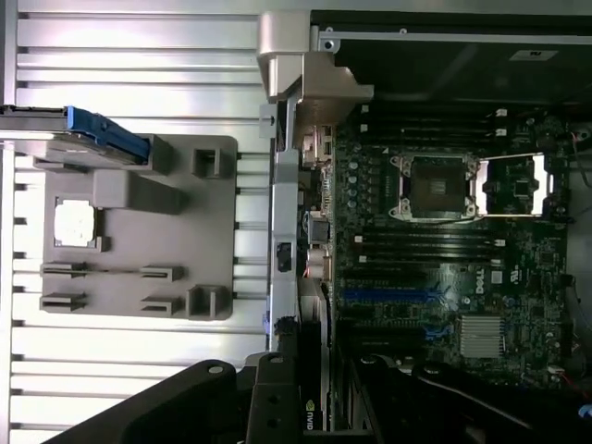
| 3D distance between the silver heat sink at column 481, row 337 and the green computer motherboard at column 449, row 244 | 10.4 cm |
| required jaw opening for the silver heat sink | 4.3 cm |
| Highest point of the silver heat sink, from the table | 1.8 cm |
